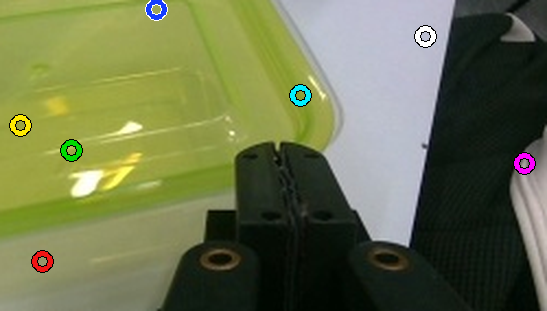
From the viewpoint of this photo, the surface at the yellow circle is 17.9 cm away.
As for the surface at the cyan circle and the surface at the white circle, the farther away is the surface at the white circle.
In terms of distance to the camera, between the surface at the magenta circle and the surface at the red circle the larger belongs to the surface at the magenta circle.
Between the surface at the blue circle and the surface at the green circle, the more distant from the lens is the surface at the blue circle.
